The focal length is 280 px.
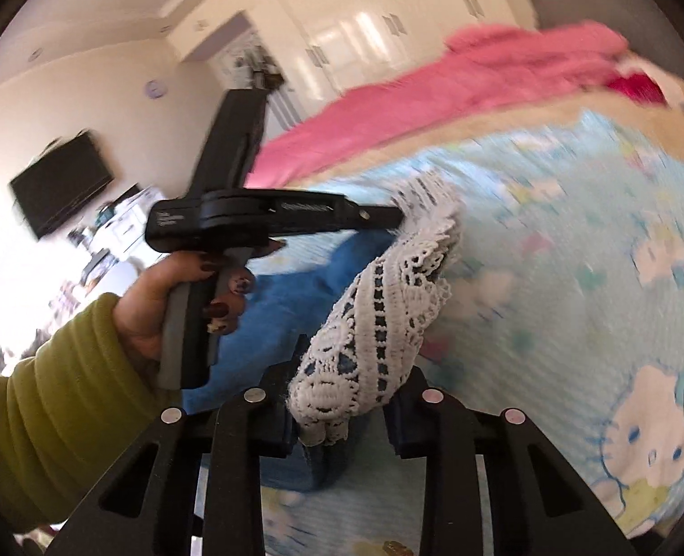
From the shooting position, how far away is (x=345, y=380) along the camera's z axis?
0.253 ft

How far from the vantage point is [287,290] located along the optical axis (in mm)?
292

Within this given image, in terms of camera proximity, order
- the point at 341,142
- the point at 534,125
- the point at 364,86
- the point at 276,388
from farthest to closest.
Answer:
the point at 364,86
the point at 341,142
the point at 534,125
the point at 276,388

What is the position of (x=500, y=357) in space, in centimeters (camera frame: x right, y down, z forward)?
(9.4, 4.7, 14.0)

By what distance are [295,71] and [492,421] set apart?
304.1 centimetres

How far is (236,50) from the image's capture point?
2.38m

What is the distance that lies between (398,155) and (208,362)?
0.53 m

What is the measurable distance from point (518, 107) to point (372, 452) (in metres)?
0.80

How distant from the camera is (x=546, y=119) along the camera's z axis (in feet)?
1.28

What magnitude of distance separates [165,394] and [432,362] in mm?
171

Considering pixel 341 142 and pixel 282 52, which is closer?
pixel 341 142

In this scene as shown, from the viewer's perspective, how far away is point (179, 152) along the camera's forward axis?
2087mm

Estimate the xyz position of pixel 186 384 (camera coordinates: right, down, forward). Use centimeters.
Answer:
(-9.1, 6.3, 13.6)

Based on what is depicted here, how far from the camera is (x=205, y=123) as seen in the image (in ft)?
7.91

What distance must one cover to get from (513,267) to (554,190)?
0.13 m

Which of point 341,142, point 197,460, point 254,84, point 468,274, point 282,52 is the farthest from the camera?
point 254,84

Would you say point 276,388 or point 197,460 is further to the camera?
point 276,388

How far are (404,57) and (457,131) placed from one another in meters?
2.22

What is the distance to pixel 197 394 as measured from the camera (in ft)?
0.74

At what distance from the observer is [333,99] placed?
2342mm

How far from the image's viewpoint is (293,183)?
0.74 m

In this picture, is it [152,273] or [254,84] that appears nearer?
[152,273]

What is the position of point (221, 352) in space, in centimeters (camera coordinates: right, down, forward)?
(-12.6, 7.8, 26.4)
